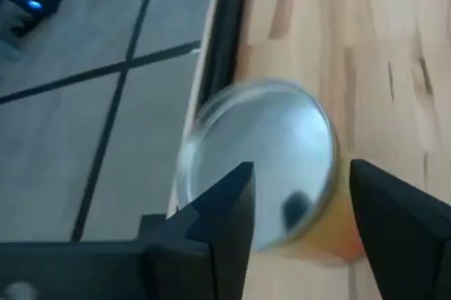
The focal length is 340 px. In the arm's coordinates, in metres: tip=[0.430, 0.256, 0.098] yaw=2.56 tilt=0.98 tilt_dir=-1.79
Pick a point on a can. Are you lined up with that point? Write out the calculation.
Can: at (263, 125)
Going straight down, the gripper lands at: (305, 178)
Gap right in the image ≈ -0.016 m
Gap up in the image ≈ 0.024 m
Image right, in the arm's axes = (cos(yaw), sin(yaw)) = (cos(2.56), sin(2.56)) = (-0.836, 0.549)
Image up, in the arm's axes = (-sin(yaw), cos(yaw)) = (-0.549, -0.836)
Move = gap right × image right + gap up × image up = -0.016 × (-0.836, 0.549) + 0.024 × (-0.549, -0.836) = (0.000, -0.029) m
Target = tip + move = (0.430, 0.256) + (0.000, -0.029) = (0.430, 0.227) m
Distance to move = √(0.000² + (-0.029)²) = 0.029 m
Lined up (within 0.02 m)? 0.029 ≥ 0.02, so no
